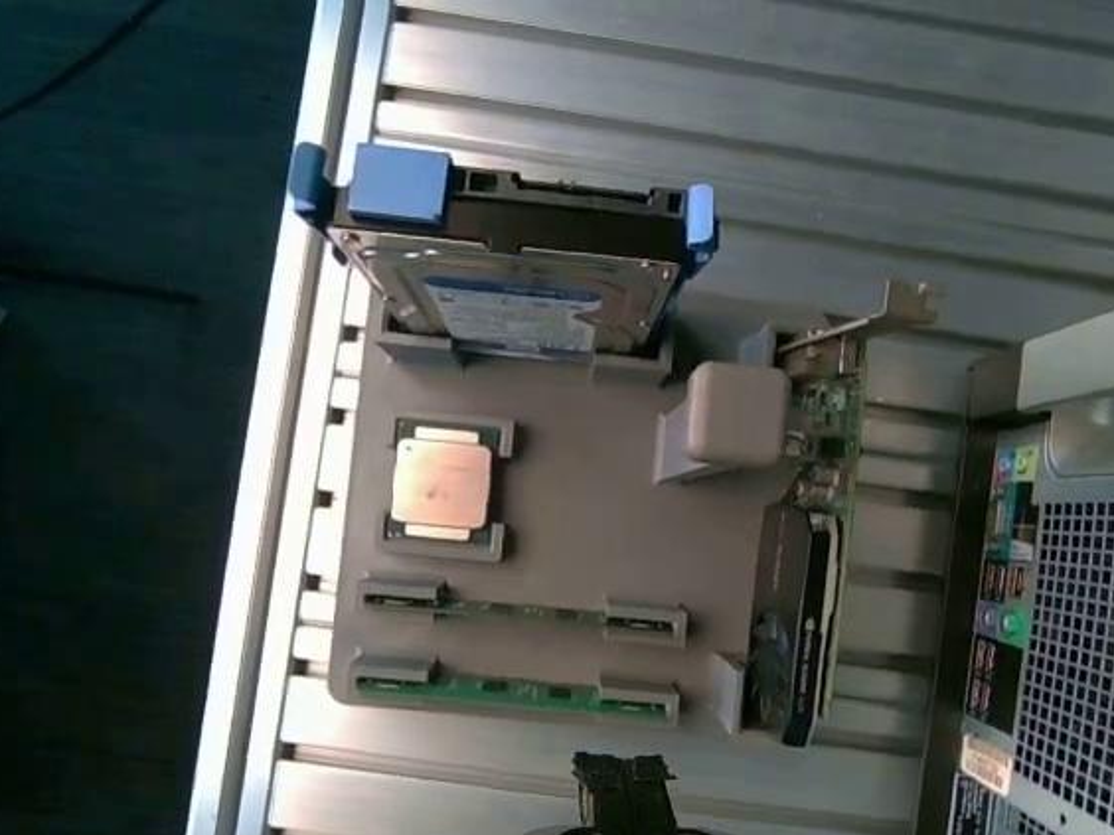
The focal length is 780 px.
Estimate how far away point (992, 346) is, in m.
0.380
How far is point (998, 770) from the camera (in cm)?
32.3
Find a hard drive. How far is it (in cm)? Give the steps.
Position in the image: (492, 261)
Edges: (327, 235), (685, 281)
Apparent span = sqrt((685 - 327)**2 + (281 - 235)**2) = 361 px
Actual span ~ 10.6 cm
Depth = focal length * actual span / apparent span = 780 * 10.6 / 361 = 22.9 cm
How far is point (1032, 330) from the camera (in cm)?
38.1
